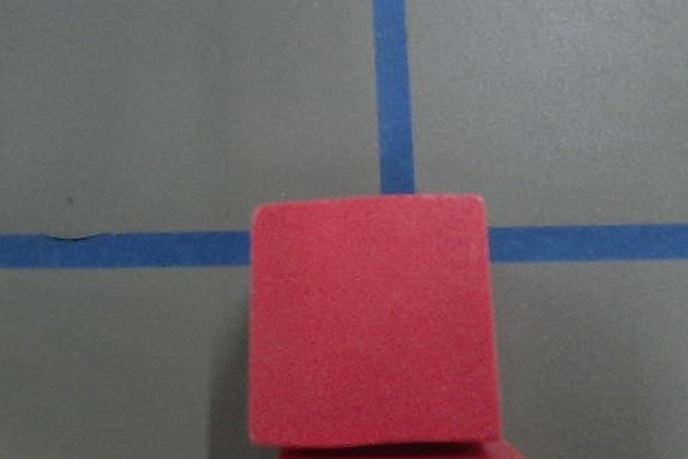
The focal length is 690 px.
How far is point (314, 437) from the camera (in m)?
0.139
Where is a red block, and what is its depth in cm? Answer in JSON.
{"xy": [373, 335], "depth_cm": 14.3}
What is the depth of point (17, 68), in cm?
21.8
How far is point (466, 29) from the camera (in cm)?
21.2
